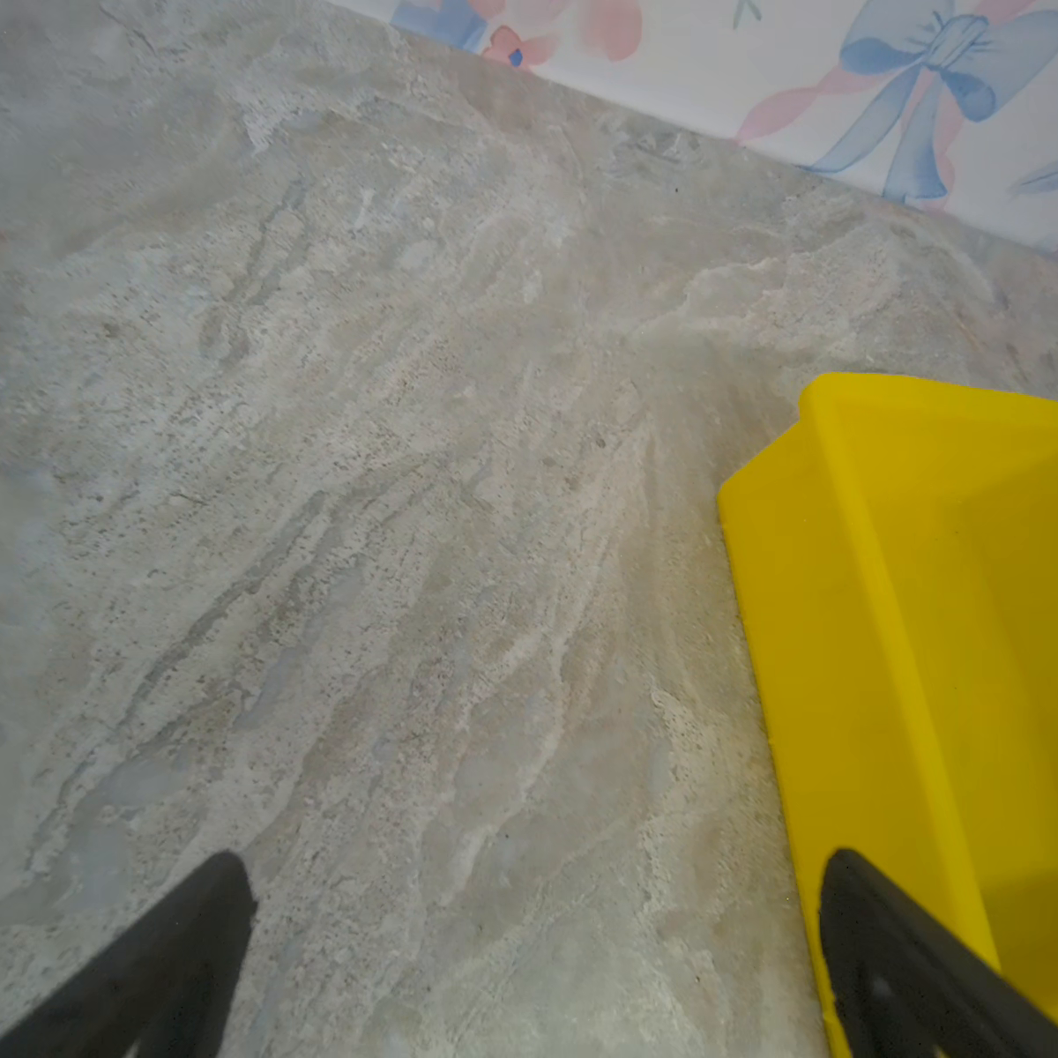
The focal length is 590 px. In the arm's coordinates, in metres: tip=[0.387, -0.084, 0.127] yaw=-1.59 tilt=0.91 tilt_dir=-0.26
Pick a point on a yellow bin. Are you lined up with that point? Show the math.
Yellow bin: pixel (1004, 725)
Where the gripper would land if lowered straight down: (429, 849)
Offset right in the image ≈ 0.268 m
Offset up in the image ≈ 0.043 m
Image right, in the arm's axes = (cos(yaw), sin(yaw)) = (cos(-1.59), sin(-1.59)) = (-0.019, -1.000)
Image up, in the arm's axes = (-sin(yaw), cos(yaw)) = (1.000, -0.019)
Move = offset right · image right + offset up · image up = 0.268 · (-0.019, -1.000) + 0.043 · (1.000, -0.019) = (0.038, -0.269) m
New position = tip + move = (0.387, -0.084) + (0.038, -0.269) = (0.425, -0.353) m
Length of the move = √(0.038² + (-0.269)²) = 0.272 m
Lined up (within 0.02 m)? 0.272 ≥ 0.02, so no
